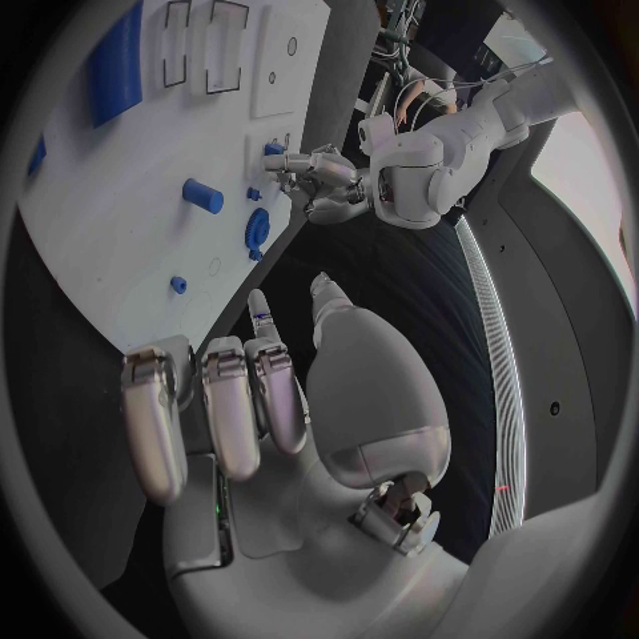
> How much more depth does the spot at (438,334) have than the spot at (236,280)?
Approximately 77 centimetres
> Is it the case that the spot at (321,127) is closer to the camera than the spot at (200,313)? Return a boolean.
False
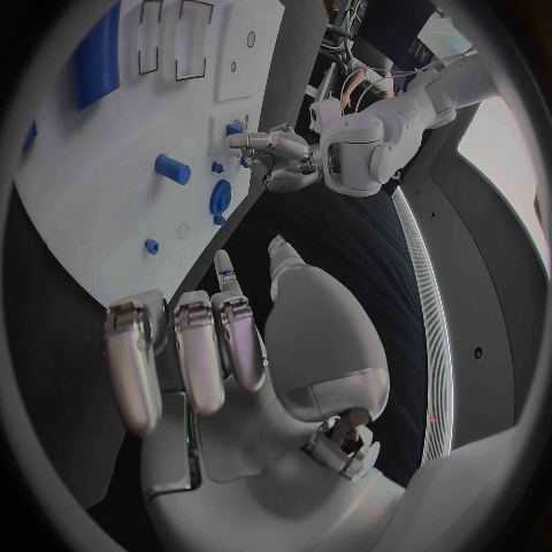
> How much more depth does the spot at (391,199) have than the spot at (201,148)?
Approximately 215 centimetres
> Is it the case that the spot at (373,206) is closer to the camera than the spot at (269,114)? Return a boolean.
False
